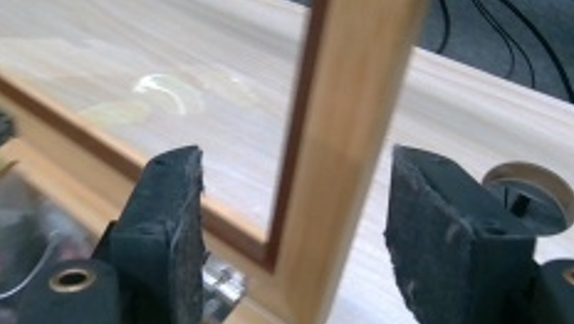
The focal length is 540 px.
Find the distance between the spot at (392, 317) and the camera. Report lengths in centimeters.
It's roughly 26.2 centimeters from the lens.

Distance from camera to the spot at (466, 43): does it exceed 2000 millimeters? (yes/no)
no

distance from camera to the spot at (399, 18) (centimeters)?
About 11.7 centimeters.

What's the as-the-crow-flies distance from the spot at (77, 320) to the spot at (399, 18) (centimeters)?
Best guess: 8.9 centimeters.

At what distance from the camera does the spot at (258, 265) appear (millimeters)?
Close to 180 millimeters.

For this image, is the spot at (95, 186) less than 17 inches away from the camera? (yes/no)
yes

